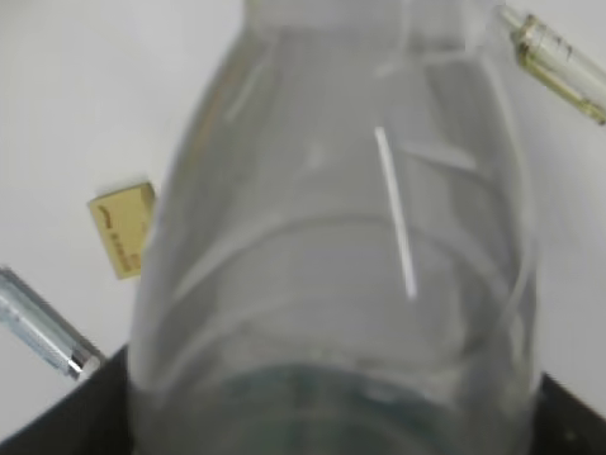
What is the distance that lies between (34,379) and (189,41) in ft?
0.507

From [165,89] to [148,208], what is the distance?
46 millimetres

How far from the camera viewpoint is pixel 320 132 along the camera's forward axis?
24.8cm

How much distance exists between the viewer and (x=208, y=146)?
24.5 centimetres

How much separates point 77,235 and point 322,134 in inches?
4.15

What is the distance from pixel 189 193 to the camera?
0.815 feet

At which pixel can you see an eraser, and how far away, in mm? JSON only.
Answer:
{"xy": [122, 230], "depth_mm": 239}

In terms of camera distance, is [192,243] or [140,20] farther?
[192,243]

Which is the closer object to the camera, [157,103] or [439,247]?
[157,103]

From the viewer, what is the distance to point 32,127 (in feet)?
0.783

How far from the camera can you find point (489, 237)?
0.835ft

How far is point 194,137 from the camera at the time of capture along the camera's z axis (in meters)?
0.242

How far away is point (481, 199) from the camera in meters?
0.251

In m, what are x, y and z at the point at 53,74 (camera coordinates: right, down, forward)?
(-0.093, -0.058, 0.233)

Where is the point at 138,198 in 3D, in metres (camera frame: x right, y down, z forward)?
(-0.062, -0.011, 0.236)

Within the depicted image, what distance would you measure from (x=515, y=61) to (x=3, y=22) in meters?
0.190

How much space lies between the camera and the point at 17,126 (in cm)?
23.8
